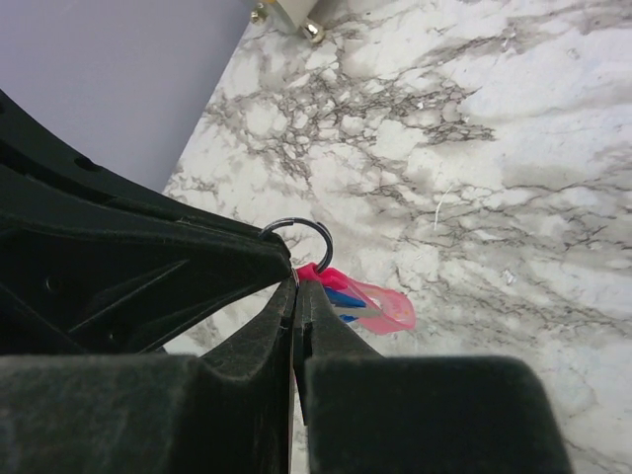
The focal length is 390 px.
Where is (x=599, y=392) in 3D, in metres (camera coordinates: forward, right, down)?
(0.223, 0.164, 0.089)

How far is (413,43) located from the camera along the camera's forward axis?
1.361 feet

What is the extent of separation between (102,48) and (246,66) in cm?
23.0

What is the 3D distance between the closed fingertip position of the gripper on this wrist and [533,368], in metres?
0.188

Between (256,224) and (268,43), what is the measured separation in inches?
12.99

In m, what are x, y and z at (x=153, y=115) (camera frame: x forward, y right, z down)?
(0.698, -0.297, -0.224)

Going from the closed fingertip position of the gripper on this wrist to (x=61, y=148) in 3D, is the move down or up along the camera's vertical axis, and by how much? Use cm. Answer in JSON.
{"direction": "up", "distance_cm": 5.0}

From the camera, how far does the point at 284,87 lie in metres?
0.553

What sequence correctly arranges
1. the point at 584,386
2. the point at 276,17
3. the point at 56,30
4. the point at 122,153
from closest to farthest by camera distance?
the point at 584,386
the point at 276,17
the point at 56,30
the point at 122,153

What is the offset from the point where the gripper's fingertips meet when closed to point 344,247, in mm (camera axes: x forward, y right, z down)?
(236, 33, -10)

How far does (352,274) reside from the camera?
368 mm

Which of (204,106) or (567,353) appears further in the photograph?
(204,106)

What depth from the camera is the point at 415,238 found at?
0.336 meters

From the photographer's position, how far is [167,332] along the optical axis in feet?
0.486

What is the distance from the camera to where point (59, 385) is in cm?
3.3

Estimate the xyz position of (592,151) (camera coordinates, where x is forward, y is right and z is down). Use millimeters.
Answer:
(266, 191, -61)

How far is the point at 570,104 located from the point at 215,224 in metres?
0.284

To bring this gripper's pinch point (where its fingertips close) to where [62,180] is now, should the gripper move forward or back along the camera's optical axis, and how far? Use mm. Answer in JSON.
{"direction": "back", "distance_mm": 20}

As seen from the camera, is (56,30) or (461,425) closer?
(461,425)

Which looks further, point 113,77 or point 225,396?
point 113,77

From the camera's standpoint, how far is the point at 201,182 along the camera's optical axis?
2.047ft

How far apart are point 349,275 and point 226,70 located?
0.512 metres

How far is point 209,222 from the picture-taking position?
0.142 meters

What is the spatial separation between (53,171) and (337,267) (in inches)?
11.05

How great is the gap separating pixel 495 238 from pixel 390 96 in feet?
0.658

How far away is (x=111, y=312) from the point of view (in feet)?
0.466

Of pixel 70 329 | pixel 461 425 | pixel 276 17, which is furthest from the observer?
pixel 276 17
